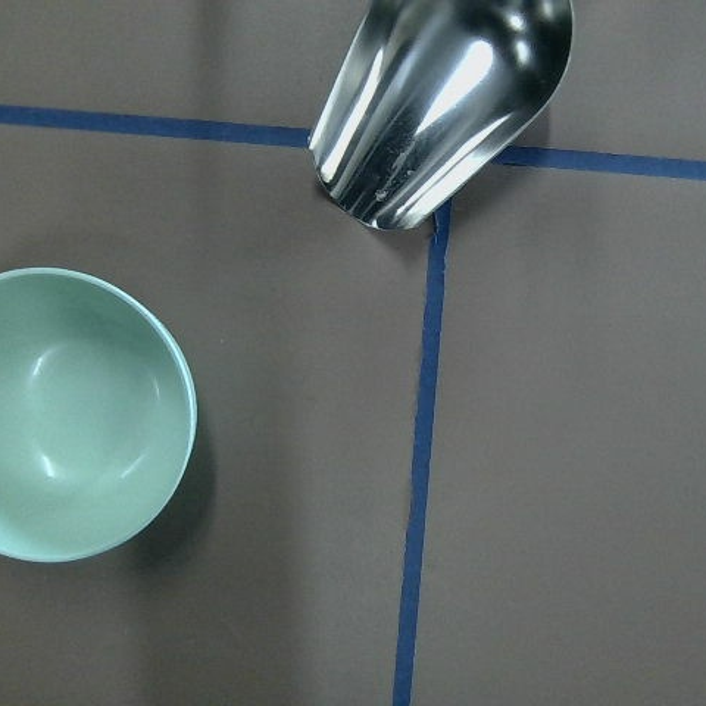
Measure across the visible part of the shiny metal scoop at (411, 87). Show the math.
True size ≈ 9.5 cm
Endpoints: (344, 56), (518, 136)
Apparent size = √((518 - 344)² + (136 - 56)²) = 192 px
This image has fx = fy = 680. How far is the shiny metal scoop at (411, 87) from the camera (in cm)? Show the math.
Depth = focal length · true size / apparent size = 680 · 9.5 / 192 = 33.6 cm
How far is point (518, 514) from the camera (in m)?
0.379
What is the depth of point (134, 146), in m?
0.365
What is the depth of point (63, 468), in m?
0.371
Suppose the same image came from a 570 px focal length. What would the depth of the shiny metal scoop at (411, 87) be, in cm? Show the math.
Depth = focal length · true size / apparent size = 570 · 9.5 / 192 = 28.2 cm
